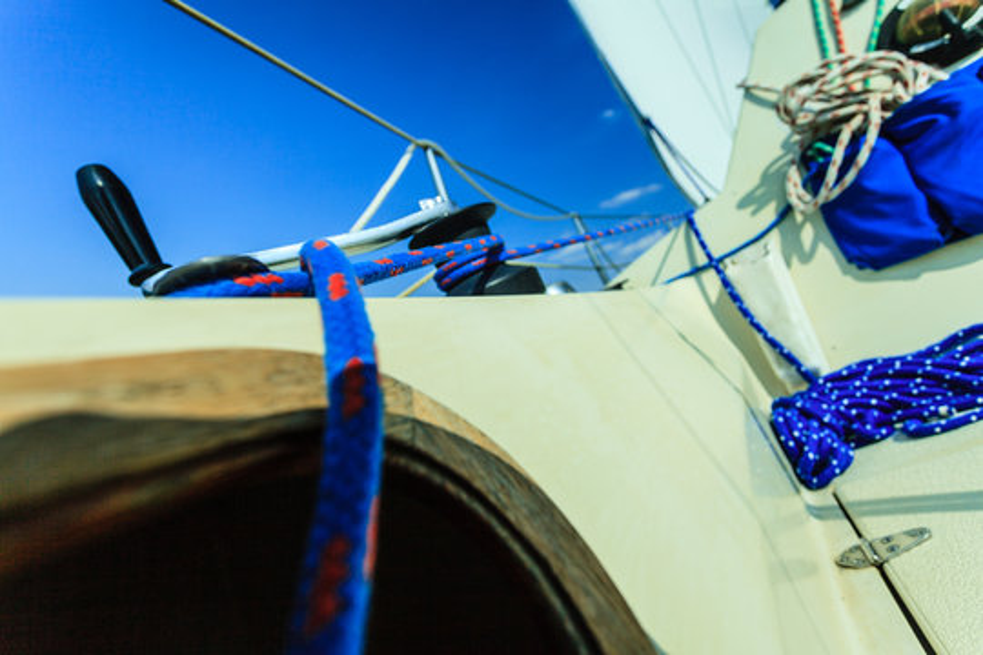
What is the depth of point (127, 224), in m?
0.415
